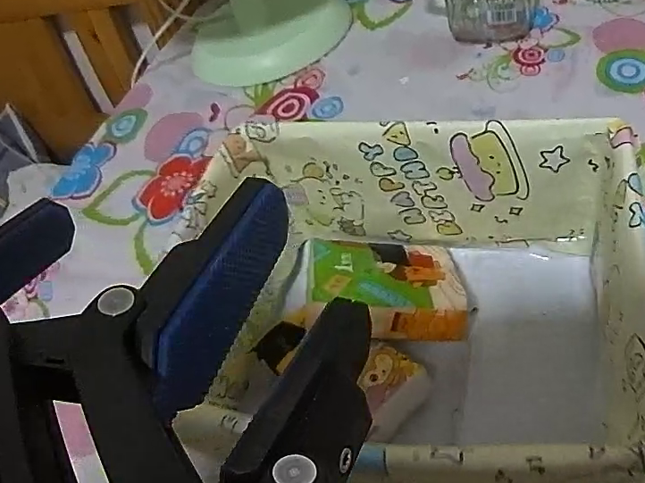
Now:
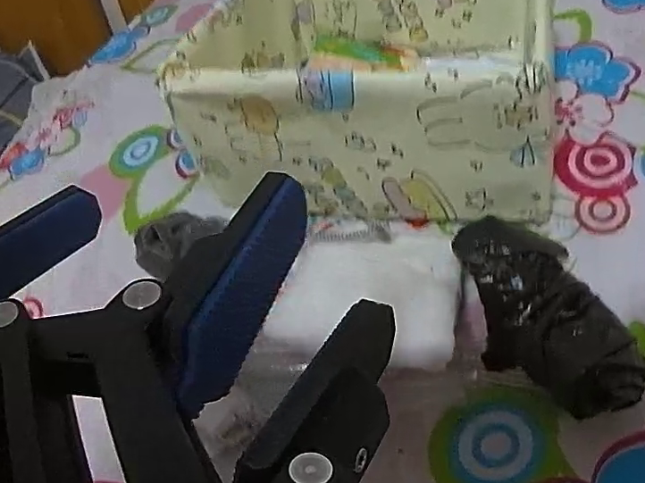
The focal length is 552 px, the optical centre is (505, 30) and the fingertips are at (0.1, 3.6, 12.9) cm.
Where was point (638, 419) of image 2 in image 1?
out of view
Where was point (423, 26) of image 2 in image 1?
[454, 221]
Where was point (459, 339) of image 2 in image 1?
out of view
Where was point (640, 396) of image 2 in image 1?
out of view
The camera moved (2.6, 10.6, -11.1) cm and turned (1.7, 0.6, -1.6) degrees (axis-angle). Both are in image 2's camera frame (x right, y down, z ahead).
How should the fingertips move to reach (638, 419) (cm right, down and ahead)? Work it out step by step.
In image 1: out of view, so can't triangulate
Estimated depth ≈ 17.5 cm
Right of the camera ≈ 5.3 cm
Down from the camera ≈ 15.5 cm
From the fingertips = (right, down, depth) − fingertips = (5.3, 15.5, 17.5) − (0.1, 3.6, 12.9) = (5.2, 11.9, 4.6) cm
Between the fingers? no
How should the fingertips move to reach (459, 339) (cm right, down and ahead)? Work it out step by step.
In image 1: out of view, so can't triangulate
Estimated depth ≈ 21.3 cm
Right of the camera ≈ -2.0 cm
Down from the camera ≈ 13.5 cm
From the fingertips = (right, down, depth) − fingertips = (-2.0, 13.5, 21.3) − (0.1, 3.6, 12.9) = (-2.1, 9.9, 8.4) cm
Between the fingers? no
